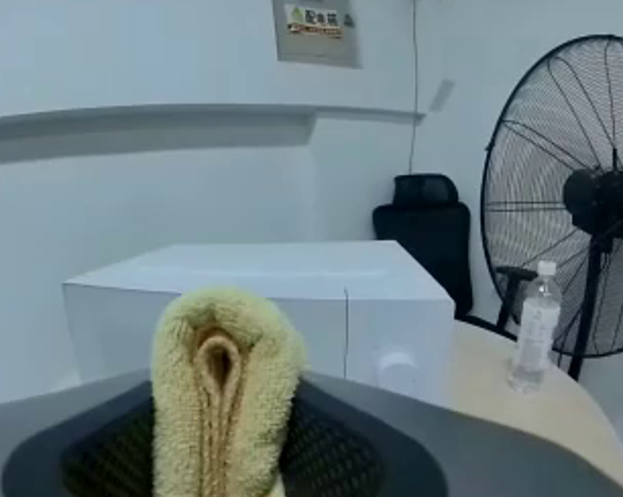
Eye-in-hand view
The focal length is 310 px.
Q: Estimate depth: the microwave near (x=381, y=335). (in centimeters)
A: Estimated at 27.8 centimeters.
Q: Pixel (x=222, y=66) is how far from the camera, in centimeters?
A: 105.6 centimeters or so.
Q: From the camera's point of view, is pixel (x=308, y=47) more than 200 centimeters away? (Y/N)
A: N
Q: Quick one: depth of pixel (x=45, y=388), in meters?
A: Pixel (x=45, y=388) sits about 1.006 meters away.
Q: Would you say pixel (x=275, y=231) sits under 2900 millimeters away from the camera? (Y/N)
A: Y
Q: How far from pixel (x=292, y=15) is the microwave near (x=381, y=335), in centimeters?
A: The distance is about 146.5 centimeters.
